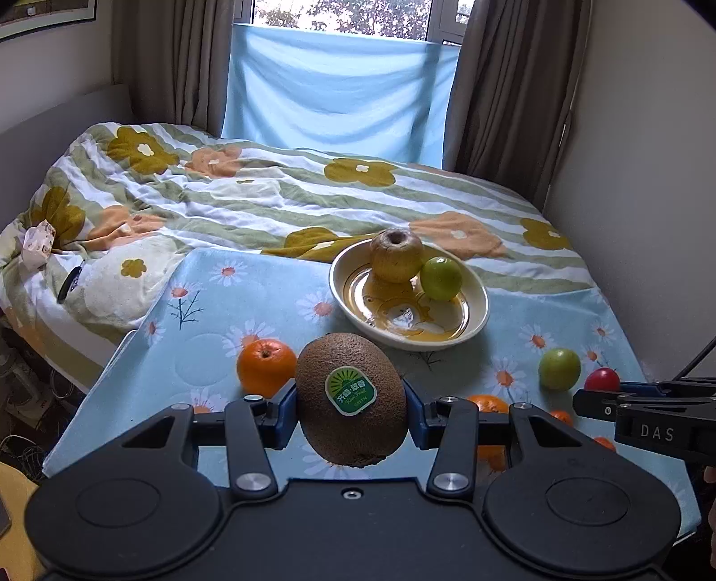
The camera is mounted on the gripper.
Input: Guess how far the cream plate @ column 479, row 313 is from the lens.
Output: 38.4 cm.
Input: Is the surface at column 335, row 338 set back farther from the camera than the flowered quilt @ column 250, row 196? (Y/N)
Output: N
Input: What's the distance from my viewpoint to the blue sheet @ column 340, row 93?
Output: The depth is 140.7 cm.
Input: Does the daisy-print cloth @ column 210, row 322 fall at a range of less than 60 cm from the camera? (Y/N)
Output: Y
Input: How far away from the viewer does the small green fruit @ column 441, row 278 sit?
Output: Maybe 39.3 cm.
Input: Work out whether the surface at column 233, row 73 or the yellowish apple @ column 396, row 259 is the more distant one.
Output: The surface at column 233, row 73, by depth.
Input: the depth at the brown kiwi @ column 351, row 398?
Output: Approximately 11.9 cm.
